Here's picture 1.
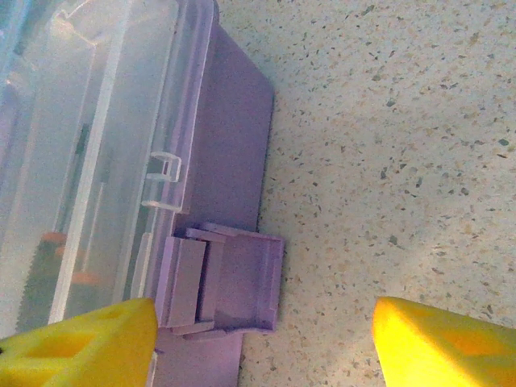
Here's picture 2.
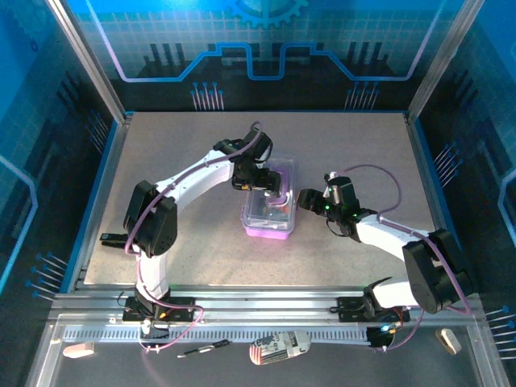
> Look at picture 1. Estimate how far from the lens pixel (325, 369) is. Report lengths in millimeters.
about 144 millimetres
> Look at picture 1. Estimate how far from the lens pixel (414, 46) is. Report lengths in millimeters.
about 155 millimetres
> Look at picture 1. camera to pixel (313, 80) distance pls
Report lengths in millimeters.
about 183 millimetres
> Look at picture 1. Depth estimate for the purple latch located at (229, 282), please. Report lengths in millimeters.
about 141 millimetres
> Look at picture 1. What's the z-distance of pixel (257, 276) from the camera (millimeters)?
about 158 millimetres
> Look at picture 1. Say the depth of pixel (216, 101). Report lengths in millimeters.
about 144 millimetres
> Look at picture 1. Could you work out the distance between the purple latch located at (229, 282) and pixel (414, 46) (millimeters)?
about 145 millimetres
